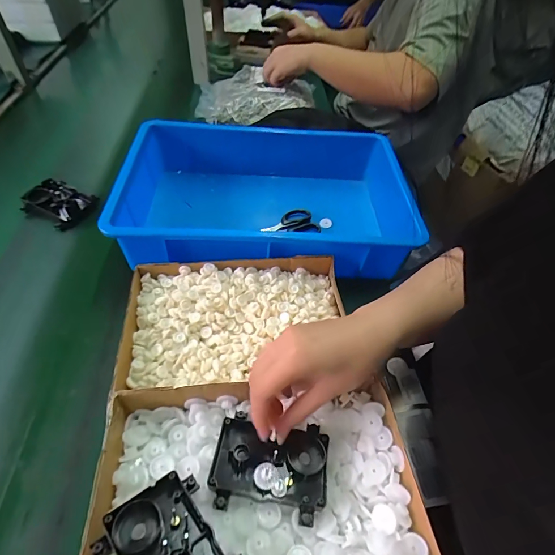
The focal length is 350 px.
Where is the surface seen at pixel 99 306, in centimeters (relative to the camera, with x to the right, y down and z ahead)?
(-22.7, 3.6, 44.5)

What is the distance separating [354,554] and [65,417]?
0.308 metres

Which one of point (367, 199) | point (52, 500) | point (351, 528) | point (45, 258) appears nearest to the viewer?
point (351, 528)

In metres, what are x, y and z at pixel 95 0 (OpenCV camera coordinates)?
(-0.580, -0.881, 1.113)

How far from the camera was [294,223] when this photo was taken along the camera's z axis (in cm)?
56.0

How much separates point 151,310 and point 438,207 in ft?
3.886

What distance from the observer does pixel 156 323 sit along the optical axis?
1.311ft

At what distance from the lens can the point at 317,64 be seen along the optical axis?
63.3 cm

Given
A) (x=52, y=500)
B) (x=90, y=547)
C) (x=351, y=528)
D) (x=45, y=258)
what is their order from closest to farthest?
(x=90, y=547) < (x=351, y=528) < (x=52, y=500) < (x=45, y=258)

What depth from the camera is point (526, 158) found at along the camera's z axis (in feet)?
3.877

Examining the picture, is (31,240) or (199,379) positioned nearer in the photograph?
(199,379)

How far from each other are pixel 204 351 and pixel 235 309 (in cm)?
6.3

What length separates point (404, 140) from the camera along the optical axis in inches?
32.09

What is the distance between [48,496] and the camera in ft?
1.079

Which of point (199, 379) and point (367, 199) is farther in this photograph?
point (367, 199)

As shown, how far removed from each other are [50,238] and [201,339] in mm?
303

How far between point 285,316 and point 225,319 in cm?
7.2

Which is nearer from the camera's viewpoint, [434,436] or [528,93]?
[434,436]

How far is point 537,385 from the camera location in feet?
1.261

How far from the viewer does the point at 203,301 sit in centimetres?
41.5

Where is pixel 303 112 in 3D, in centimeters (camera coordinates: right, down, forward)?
(4.8, -30.0, 63.5)

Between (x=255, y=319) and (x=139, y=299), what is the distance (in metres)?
0.143

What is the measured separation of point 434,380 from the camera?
421 millimetres
